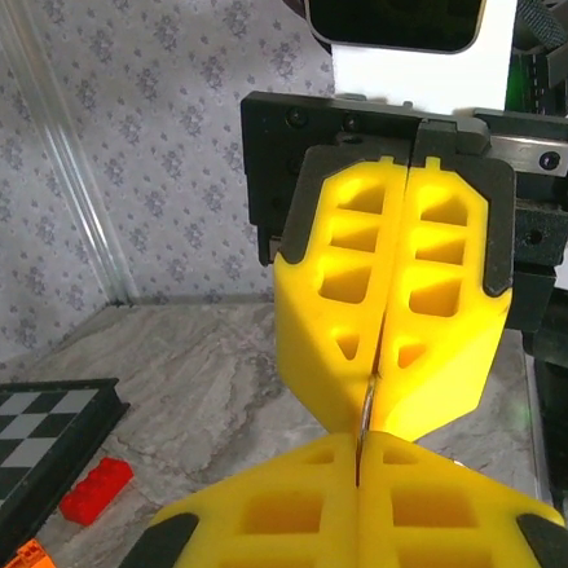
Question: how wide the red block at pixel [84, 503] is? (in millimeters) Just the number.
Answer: 34

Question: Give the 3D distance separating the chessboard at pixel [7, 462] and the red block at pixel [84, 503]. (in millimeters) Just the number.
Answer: 109

